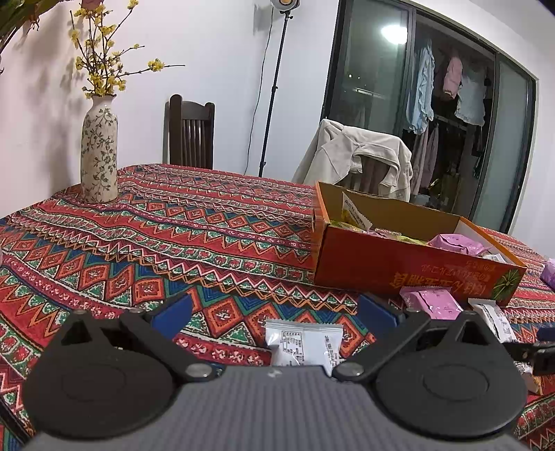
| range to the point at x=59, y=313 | 15.7 centimetres |
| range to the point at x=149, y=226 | 33.6 centimetres |
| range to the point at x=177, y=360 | 6.2 centimetres |
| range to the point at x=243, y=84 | 144.5 centimetres |
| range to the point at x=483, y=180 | 188.6 centimetres |
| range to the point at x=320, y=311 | 23.7 centimetres |
